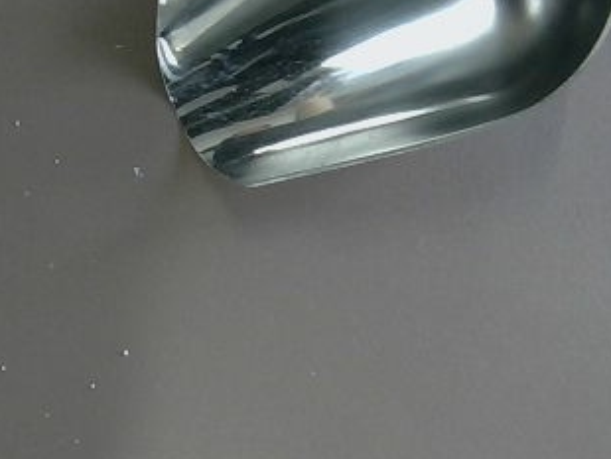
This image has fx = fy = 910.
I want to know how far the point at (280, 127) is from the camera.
About 298 millimetres.
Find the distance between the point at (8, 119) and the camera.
About 312 millimetres.
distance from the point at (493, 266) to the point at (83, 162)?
About 147 millimetres.
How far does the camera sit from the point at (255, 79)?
About 295 millimetres.
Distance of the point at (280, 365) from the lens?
About 317 millimetres.
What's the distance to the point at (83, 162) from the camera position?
About 313 millimetres.
